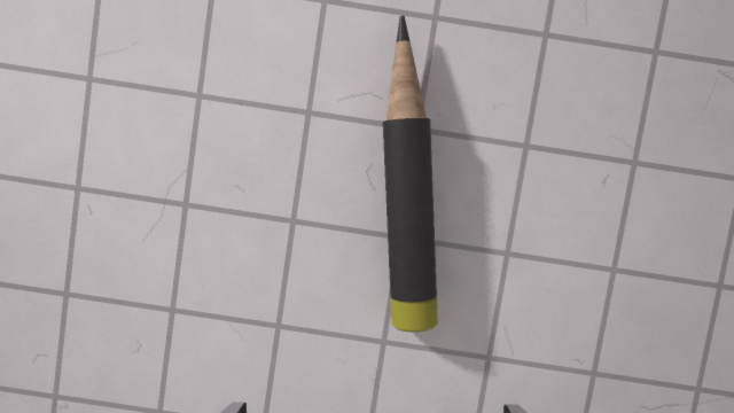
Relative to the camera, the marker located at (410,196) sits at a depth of 17 cm.
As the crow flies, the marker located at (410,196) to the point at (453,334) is 6 cm.
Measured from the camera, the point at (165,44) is 18 cm away.
